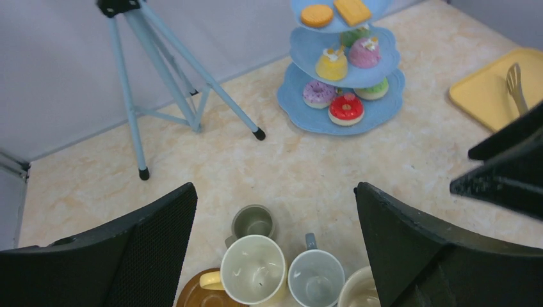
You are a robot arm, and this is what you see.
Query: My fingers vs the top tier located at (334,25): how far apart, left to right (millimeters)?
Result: Right by 86 mm
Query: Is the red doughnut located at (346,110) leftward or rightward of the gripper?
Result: Right
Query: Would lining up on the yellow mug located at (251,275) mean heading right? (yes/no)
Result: No
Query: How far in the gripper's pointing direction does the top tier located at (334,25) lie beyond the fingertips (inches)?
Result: Approx. 12.8 in
